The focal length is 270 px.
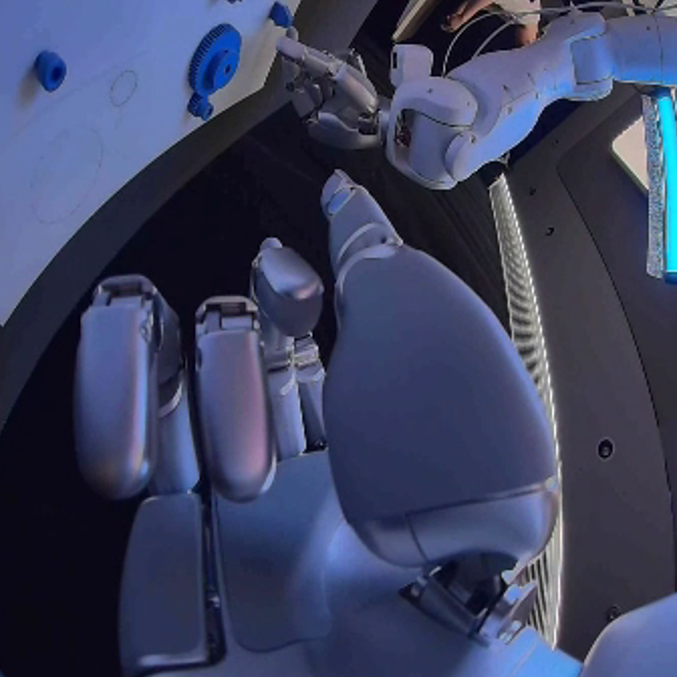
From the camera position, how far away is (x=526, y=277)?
1.676m

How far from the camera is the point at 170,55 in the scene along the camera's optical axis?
137 mm

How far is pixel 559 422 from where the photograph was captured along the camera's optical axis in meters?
1.144

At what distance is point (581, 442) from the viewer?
3.303 ft

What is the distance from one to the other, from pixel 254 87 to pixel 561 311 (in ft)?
6.079

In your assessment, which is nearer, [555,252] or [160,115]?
[160,115]

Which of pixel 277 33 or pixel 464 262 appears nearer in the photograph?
pixel 277 33

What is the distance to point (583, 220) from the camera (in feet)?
4.589

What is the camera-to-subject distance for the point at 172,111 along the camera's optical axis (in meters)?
0.190

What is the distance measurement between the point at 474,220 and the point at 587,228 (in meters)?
0.872

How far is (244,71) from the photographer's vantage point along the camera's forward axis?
25.5 centimetres

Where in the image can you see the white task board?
(17,150)

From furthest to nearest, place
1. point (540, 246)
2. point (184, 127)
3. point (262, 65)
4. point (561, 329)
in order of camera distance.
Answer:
point (540, 246), point (561, 329), point (262, 65), point (184, 127)

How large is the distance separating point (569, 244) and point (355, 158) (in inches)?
63.97

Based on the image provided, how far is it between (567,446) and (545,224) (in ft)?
4.630

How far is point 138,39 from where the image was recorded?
0.331ft

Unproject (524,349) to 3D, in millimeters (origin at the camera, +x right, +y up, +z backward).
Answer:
(1140, -87, -1442)

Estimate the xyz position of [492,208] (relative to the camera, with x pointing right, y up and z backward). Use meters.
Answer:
(1.508, 0.980, -2.252)
